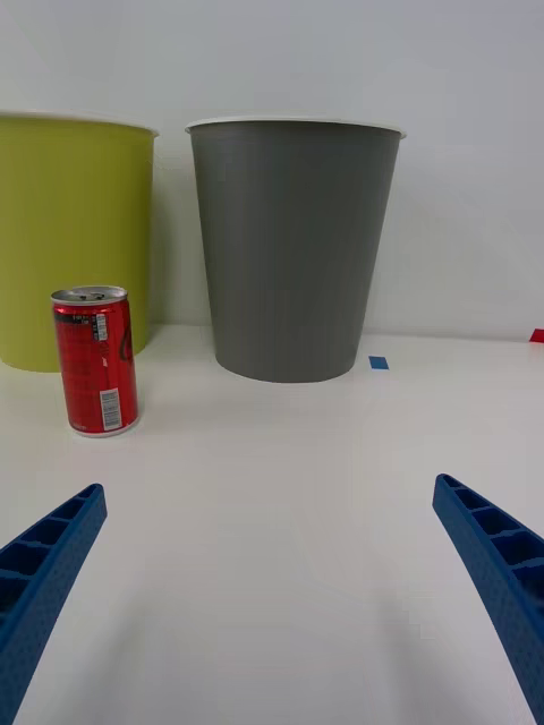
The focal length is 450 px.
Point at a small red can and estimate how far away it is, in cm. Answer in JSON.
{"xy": [93, 335], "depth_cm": 30.1}
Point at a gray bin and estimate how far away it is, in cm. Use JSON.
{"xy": [291, 235], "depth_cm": 37.4}
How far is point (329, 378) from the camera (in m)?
0.45
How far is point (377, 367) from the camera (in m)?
0.48
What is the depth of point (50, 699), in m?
0.17
